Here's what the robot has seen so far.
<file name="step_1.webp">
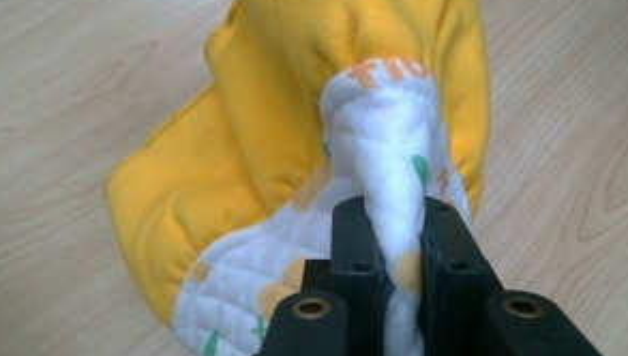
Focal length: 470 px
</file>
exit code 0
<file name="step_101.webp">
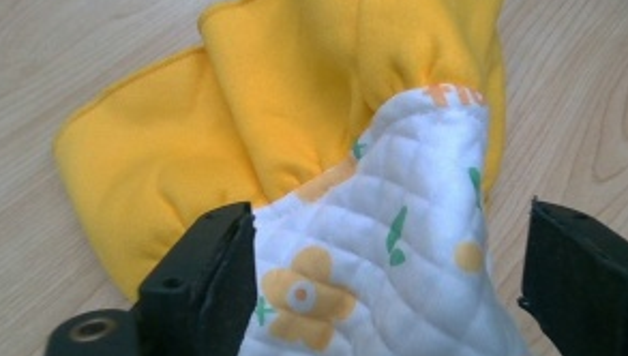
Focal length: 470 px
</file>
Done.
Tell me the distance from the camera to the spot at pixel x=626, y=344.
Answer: 6.5 centimetres
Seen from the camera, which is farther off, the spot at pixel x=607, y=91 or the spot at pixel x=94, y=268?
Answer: the spot at pixel x=607, y=91
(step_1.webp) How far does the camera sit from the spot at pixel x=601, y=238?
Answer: 25.1 centimetres
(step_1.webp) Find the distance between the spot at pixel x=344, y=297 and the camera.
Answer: 7.6 centimetres
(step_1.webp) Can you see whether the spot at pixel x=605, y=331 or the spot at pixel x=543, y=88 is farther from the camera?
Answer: the spot at pixel x=543, y=88
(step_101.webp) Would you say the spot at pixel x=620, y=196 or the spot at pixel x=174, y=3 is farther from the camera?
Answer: the spot at pixel x=174, y=3
